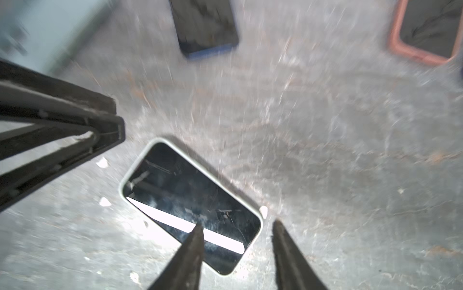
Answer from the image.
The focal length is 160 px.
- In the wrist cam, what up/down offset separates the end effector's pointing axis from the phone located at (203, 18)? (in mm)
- up 119 millimeters
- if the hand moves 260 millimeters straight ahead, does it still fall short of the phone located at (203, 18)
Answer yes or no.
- no
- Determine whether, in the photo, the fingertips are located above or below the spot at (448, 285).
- above
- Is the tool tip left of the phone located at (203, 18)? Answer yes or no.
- no
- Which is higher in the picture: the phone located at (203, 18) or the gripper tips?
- the phone located at (203, 18)
